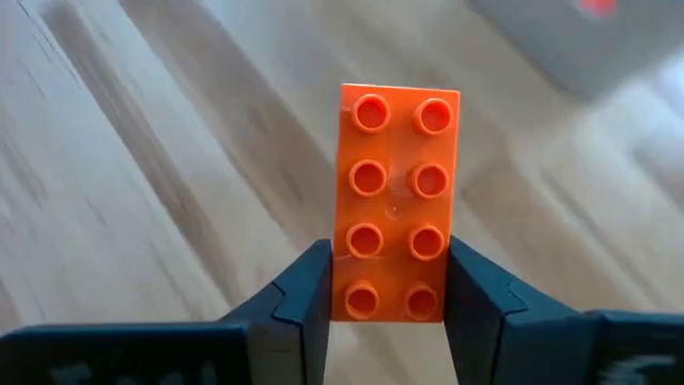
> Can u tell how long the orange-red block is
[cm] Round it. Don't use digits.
six centimetres
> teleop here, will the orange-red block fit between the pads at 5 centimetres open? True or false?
true
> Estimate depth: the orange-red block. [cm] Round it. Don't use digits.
nine centimetres
